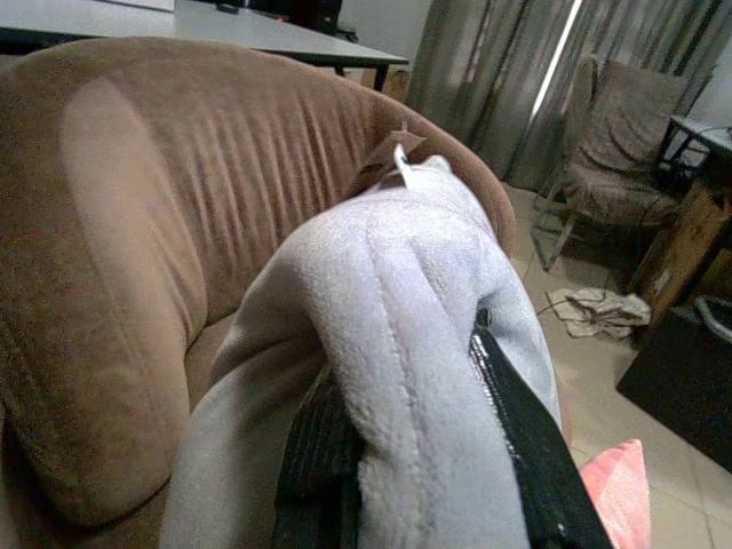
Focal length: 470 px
closest to lens, the surface at (x=227, y=295) or the surface at (x=189, y=325): surface at (x=189, y=325)
distance from camera to the surface at (x=546, y=418) (centimeters): 6.9
foreground pick, the surface at (x=109, y=60) vs the surface at (x=224, y=358): surface at (x=224, y=358)
range to the surface at (x=137, y=525) (centimeters): 44.2
depth to the surface at (x=641, y=455) (centimeters): 70.5
range the surface at (x=641, y=455) to the surface at (x=109, y=60) (centimeters): 92.5
